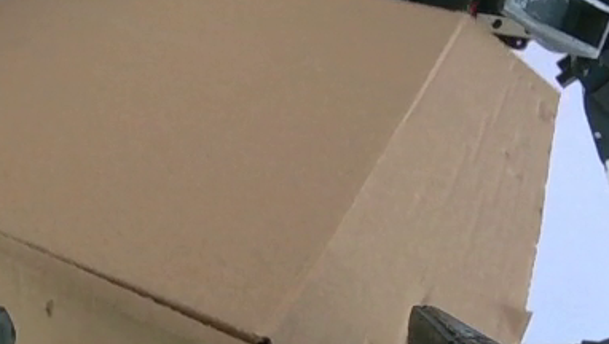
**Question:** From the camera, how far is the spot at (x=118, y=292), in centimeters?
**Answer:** 14.2 cm.

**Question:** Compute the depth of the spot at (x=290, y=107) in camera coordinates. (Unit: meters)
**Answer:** 0.221 m.

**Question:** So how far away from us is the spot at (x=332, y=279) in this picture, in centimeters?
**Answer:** 15.6 cm.

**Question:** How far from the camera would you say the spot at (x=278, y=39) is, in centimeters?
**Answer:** 27.0 cm.

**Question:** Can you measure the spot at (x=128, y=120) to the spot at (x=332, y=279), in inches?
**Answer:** 3.3 in.

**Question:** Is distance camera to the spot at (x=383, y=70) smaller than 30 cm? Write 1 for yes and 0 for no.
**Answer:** 1

